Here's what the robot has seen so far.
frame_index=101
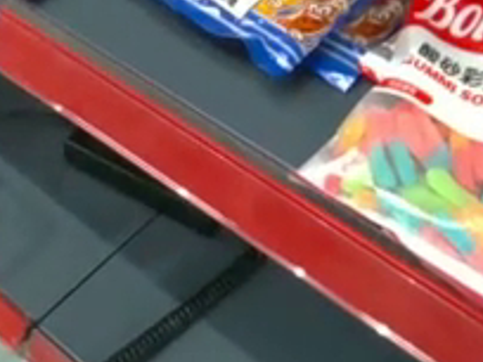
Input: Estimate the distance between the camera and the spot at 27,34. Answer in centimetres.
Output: 48 centimeters.
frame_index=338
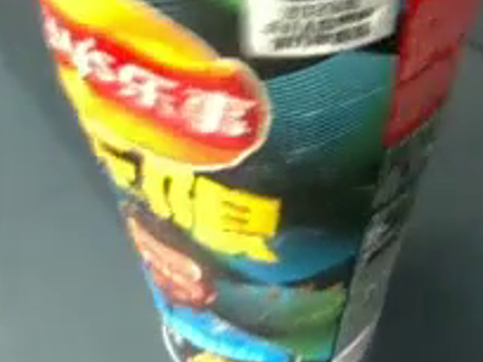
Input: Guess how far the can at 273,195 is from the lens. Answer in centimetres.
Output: 12 centimeters.
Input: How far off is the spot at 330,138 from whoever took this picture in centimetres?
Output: 11 centimeters.
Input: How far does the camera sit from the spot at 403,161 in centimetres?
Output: 13 centimeters.
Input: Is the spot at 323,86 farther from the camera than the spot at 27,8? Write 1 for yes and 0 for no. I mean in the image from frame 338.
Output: 0
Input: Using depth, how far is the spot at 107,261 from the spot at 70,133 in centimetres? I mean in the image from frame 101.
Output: 19 centimeters.
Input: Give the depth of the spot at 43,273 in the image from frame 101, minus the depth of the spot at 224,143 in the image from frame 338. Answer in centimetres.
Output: 73 centimeters.
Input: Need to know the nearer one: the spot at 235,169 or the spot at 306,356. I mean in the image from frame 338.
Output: The spot at 235,169.
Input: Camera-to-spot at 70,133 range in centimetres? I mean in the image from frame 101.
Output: 95 centimeters.
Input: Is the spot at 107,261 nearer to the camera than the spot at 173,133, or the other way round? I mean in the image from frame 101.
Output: The spot at 173,133.
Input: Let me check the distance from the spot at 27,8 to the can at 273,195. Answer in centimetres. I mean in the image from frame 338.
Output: 24 centimeters.
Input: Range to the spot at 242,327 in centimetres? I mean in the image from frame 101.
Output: 81 centimeters.
